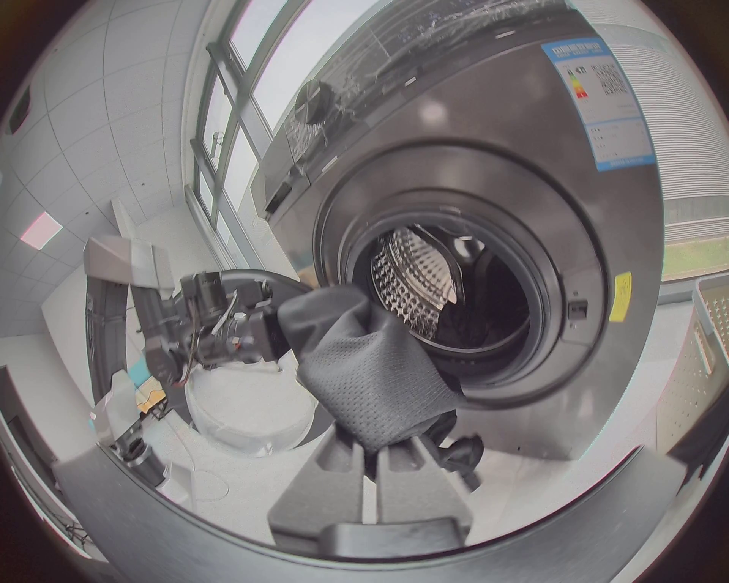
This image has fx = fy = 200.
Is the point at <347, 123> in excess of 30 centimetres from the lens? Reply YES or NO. NO
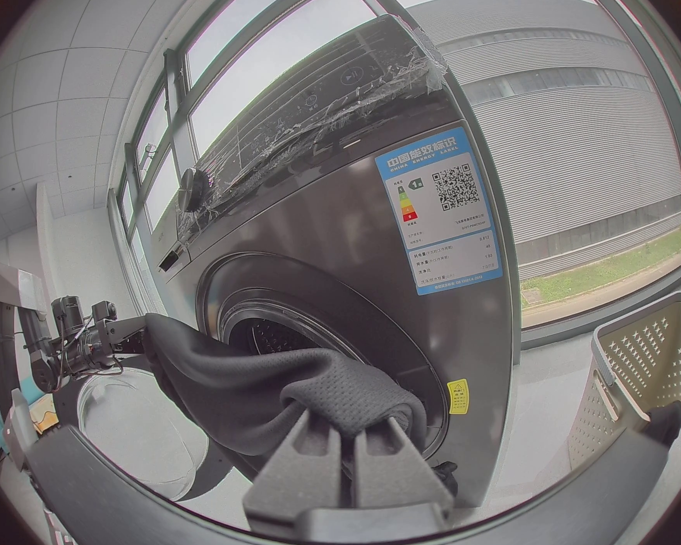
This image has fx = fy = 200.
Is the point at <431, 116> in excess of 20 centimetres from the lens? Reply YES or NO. NO
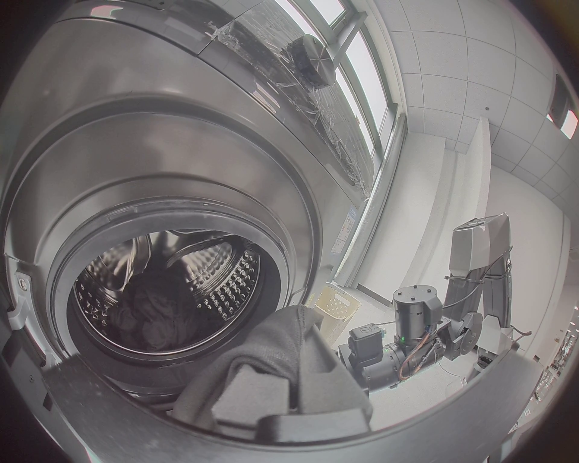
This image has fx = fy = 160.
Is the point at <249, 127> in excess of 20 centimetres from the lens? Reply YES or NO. NO
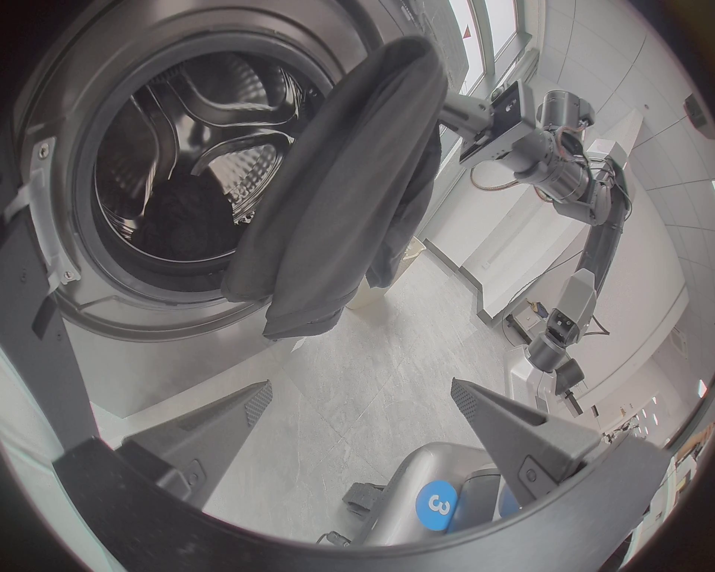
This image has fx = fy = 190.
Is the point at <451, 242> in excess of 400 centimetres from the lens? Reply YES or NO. NO
